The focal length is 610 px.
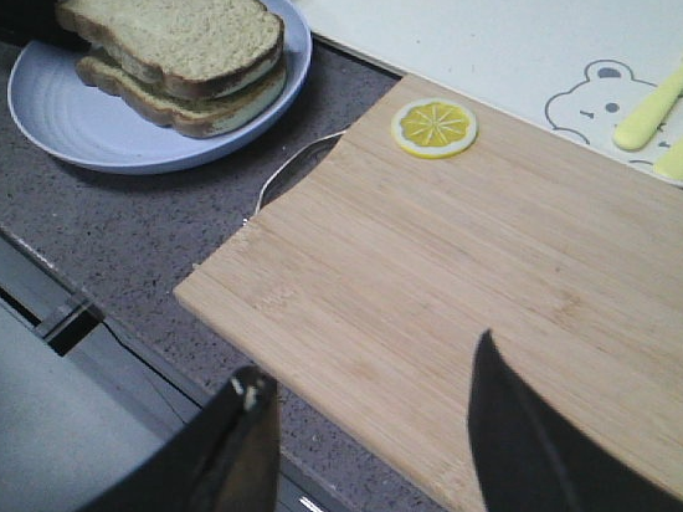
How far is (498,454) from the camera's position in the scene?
0.312 ft

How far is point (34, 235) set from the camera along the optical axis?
41.3cm

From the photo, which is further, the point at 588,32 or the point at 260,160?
the point at 588,32

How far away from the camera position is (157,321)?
36.6 cm

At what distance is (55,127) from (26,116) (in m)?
0.020

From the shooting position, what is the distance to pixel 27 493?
116.5 centimetres

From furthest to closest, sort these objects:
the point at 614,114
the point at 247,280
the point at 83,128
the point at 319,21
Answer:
the point at 319,21 > the point at 83,128 > the point at 614,114 > the point at 247,280

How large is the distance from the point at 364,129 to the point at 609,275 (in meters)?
0.186

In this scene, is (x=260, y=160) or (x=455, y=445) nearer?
(x=455, y=445)

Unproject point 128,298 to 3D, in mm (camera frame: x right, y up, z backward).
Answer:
(-129, -26, -377)

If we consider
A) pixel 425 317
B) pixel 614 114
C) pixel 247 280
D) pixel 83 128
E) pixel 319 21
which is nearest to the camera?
pixel 425 317

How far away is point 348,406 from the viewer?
308mm

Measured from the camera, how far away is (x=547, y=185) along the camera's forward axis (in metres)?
0.381

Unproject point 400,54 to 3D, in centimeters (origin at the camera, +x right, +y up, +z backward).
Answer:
(4.8, 16.3, -49.0)

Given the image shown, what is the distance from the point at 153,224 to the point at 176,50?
0.402 feet

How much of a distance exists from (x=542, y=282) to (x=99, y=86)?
1.182 ft

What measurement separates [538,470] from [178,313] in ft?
1.033

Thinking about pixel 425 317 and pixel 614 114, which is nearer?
pixel 425 317

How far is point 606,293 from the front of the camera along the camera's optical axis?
0.334m

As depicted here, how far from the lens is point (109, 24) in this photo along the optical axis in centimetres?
43.4

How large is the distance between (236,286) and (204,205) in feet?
0.283

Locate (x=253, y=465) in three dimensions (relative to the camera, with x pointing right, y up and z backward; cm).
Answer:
(-1.4, -3.3, -9.8)

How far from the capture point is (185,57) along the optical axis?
1.383 ft
